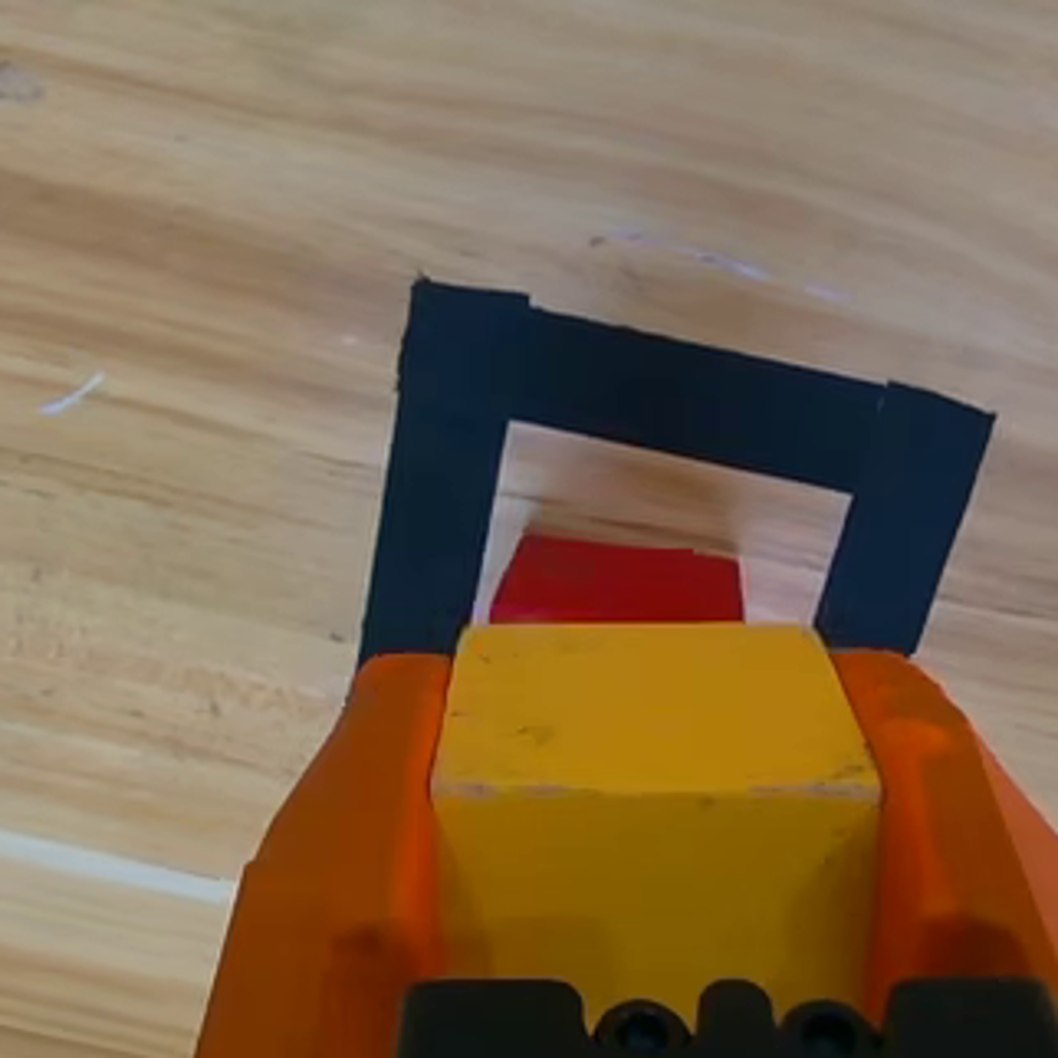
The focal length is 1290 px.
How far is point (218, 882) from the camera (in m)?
0.269
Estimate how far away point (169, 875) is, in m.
0.269
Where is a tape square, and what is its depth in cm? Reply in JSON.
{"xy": [441, 471], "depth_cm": 23.3}
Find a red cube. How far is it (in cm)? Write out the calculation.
Position in the image: (616, 579)
Edges: (504, 575), (740, 575)
Span in the image = 740 - 504 = 236 px
True span ≈ 4.1 cm
Distance from the camera = focal length * true span / span in the image = 1290 * 4.1 / 236 = 22.4 cm
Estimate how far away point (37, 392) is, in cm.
23.3
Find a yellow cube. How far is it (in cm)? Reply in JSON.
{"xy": [655, 767], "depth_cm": 11.3}
